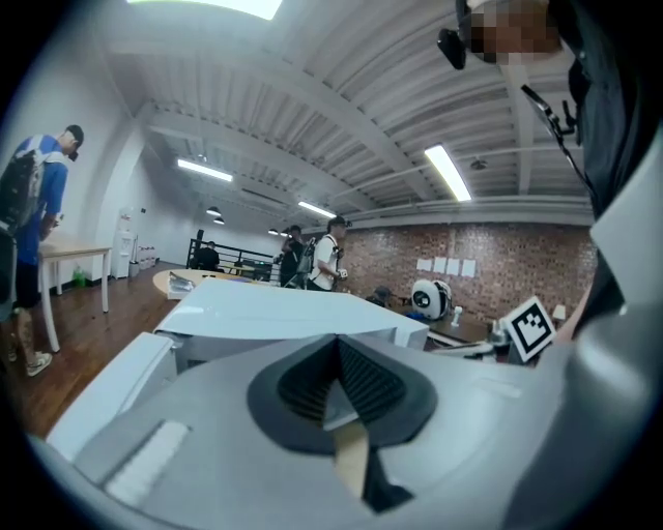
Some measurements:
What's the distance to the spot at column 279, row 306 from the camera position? approx. 0.26 metres
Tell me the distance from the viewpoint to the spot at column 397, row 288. approx. 3.23 metres
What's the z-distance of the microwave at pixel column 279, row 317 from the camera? approx. 0.21 metres
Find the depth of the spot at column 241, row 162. approx. 2.85 metres
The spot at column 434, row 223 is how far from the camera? approx. 2.82 metres
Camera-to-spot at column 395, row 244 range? approx. 3.51 metres
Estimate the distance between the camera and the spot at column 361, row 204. approx. 3.61 metres
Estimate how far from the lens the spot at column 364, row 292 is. approx. 3.95 metres
